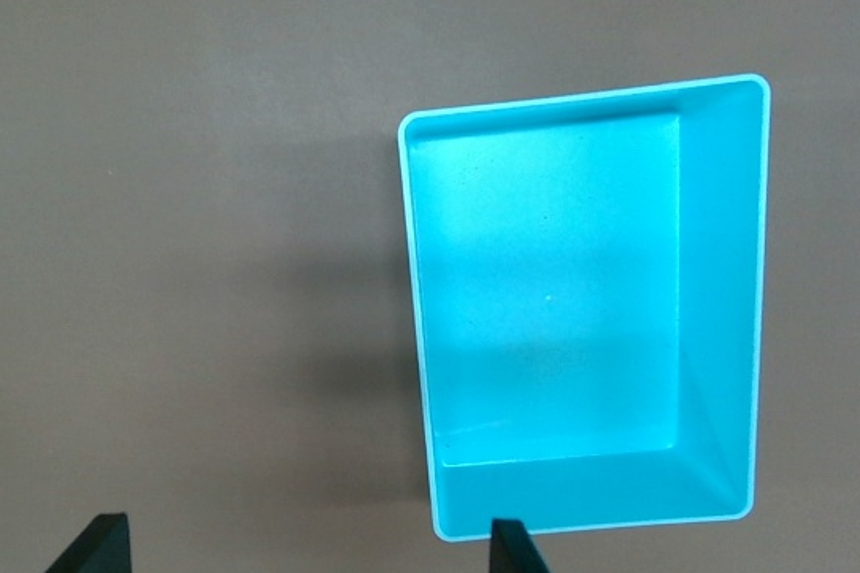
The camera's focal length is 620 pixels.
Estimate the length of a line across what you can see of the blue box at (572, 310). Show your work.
Physical span ≈ 25.5 cm
Edges: (417, 325), (761, 294)
Span in pixels = √((761 - 417)² + (325 - 294)²) = 345 px
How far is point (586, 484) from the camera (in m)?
0.513
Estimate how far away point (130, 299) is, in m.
0.542
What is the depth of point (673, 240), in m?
0.509
